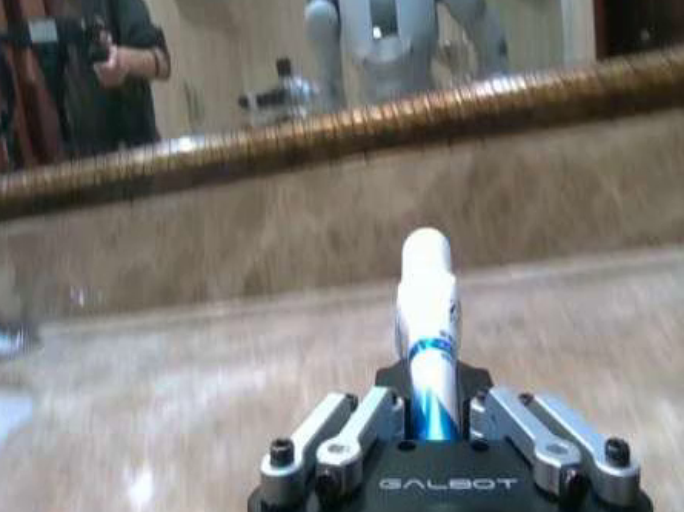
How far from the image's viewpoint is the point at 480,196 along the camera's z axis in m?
0.610

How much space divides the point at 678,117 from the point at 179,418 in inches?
23.18

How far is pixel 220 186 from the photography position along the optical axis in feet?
2.312

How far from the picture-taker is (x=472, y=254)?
2.049 ft

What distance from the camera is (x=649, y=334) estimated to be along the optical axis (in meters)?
0.417

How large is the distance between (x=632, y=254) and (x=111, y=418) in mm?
583

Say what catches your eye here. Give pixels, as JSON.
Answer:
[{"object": "white blue-marked tube", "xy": [423, 306]}]

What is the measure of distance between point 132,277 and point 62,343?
10.8 centimetres

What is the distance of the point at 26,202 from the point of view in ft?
2.570

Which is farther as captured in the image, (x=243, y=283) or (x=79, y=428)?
(x=243, y=283)

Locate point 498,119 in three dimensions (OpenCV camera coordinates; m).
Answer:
(0.191, -0.125, 0.585)

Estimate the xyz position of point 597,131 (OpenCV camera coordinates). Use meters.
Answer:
(0.305, -0.111, 0.560)

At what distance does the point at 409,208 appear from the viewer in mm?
637

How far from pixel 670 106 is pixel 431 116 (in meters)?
0.288

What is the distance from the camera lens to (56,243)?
2.592ft

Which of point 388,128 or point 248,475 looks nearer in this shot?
point 248,475

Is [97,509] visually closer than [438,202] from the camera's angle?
Yes

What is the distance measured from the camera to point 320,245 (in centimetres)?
67.8
